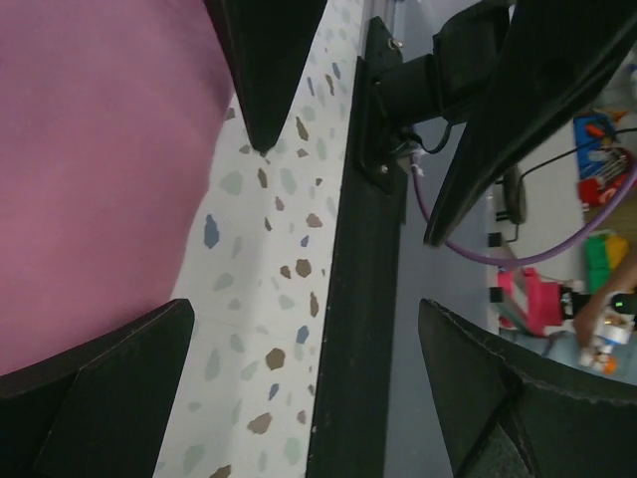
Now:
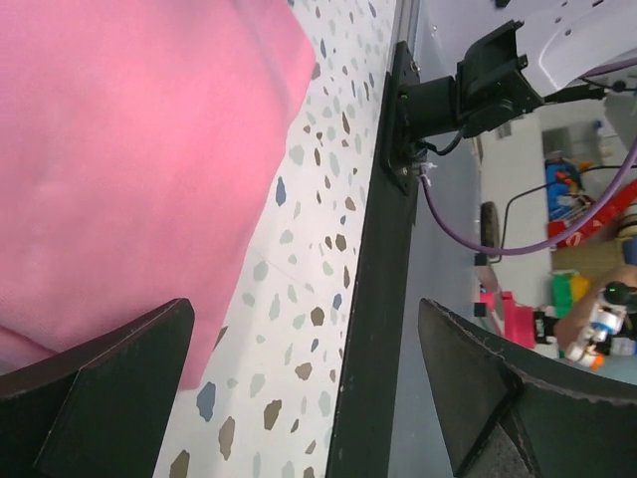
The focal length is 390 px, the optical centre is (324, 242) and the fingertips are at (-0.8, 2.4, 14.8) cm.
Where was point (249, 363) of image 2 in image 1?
[180, 438]
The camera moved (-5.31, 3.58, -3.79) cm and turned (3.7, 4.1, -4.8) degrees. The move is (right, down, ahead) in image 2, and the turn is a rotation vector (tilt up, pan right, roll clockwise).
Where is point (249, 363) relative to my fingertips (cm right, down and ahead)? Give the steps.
Match in image 1: (180, 438)
Lens distortion: small
Without the rotation = (180, 438) rotated by (-3.7, -4.1, 4.8) degrees = (123, 463)
Disparity in x = 123 - 249 = -126 px
Pixels from centre = 123 - 324 = -201 px
Depth = (focal length * move right - pixels from centre * move ahead) / disparity = (390 * (-5.31) - (-201) * (-3.79)) / (-126) = (-2070.9 - 761.79) / (-126) = -2832.69 / (-126) = 22.5 cm
Right of the camera = (x - centre x) * depth / focal length = (249 - 324) * 22.5 / 390 = -4.3 cm
Down from the camera = (y - centre y) * depth / focal length = (363 - 242) * 22.5 / 390 = 7.0 cm
Offset = (right, down, depth) - fingertips = (-4.3, 7.0, 22.5) - (-0.8, 2.4, 14.8) = (-3.5, 4.6, 7.7) cm
Is that point where the fingertips would close? no
